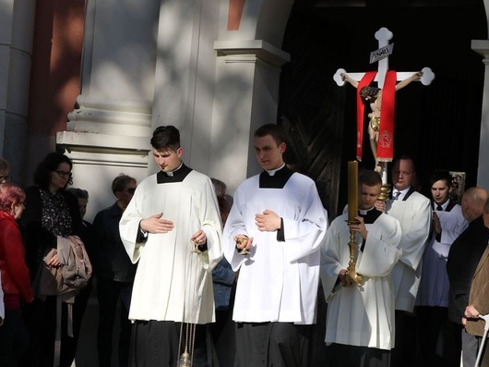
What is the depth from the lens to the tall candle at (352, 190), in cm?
780.5
